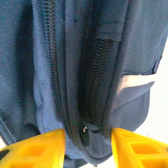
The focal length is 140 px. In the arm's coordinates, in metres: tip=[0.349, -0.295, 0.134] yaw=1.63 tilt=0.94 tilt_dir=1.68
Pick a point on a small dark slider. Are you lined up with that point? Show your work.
Small dark slider: at (84, 134)
Spot straight below the gripper: (87, 135)
Error right in the image ≈ -0.002 m
Error up in the image ≈ 0.001 m
Image right, in the arm's axes = (cos(yaw), sin(yaw)) = (cos(1.63), sin(1.63)) = (-0.059, 0.998)
Image up, in the arm's axes = (-sin(yaw), cos(yaw)) = (-0.998, -0.059)
Move = error right × image right + error up × image up = -0.002 × (-0.059, 0.998) + 0.001 × (-0.998, -0.059) = (-0.001, -0.002) m
New position = tip + move = (0.349, -0.295) + (-0.001, -0.002) = (0.348, -0.297) m
Length of the move = √((-0.001)² + (-0.002)²) = 0.002 m
Lined up (within 0.02 m)? 0.002 < 0.02, so yes
